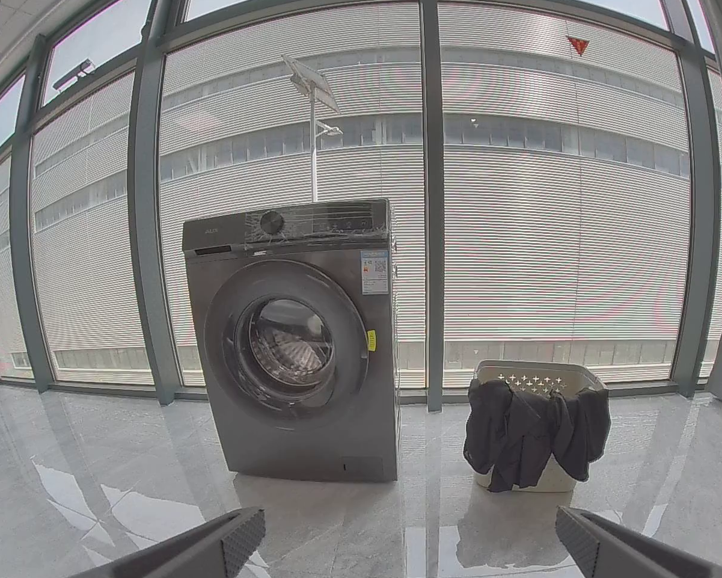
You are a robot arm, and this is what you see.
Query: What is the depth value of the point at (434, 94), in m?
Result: 1.201 m
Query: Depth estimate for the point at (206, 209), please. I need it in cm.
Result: 156.1 cm
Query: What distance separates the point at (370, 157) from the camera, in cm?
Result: 140.2 cm
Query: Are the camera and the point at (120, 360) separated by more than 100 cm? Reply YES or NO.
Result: YES
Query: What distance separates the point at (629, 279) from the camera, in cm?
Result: 126.1 cm
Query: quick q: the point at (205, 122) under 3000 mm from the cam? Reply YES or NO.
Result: YES
